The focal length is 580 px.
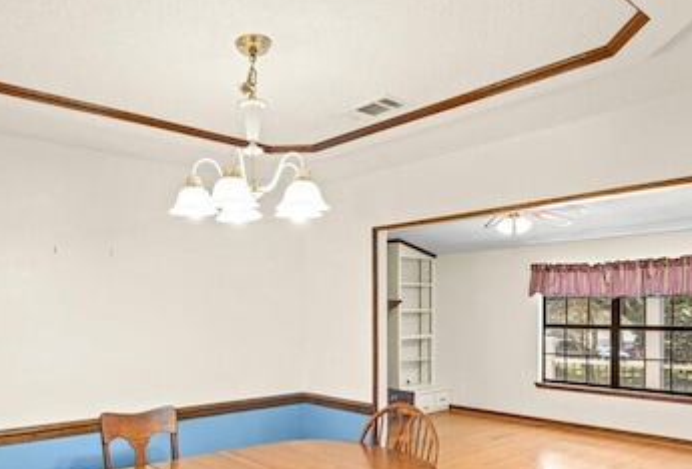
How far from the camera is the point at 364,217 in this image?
396 cm

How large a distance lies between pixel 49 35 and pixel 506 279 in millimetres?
6979

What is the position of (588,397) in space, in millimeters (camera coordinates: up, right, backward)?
(-1984, 2854, -7098)

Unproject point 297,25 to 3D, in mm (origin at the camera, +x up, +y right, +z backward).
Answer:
(662, -167, -1964)

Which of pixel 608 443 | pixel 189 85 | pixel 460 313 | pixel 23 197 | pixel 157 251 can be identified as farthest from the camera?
pixel 460 313

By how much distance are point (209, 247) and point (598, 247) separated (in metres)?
5.28

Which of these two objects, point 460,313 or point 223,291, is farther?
point 460,313

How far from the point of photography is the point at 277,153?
3.43 metres

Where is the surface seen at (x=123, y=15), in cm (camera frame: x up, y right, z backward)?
(67, -70, -184)

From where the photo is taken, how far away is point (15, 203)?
285 cm

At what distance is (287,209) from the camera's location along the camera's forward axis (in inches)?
85.6

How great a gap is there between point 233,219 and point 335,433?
2334 millimetres

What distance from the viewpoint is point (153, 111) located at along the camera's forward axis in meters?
2.68

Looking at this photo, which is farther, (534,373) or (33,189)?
(534,373)

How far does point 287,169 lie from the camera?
3.82m

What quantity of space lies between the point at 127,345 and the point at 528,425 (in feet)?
18.8

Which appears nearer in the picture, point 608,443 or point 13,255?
point 13,255

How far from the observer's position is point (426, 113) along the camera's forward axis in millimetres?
2845

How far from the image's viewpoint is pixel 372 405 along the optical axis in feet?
12.3

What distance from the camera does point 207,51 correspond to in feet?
6.92

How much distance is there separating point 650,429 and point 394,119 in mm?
5522

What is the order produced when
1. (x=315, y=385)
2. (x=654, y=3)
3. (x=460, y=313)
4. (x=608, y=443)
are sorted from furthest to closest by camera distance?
(x=460, y=313) → (x=608, y=443) → (x=315, y=385) → (x=654, y=3)

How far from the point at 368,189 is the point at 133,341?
180cm
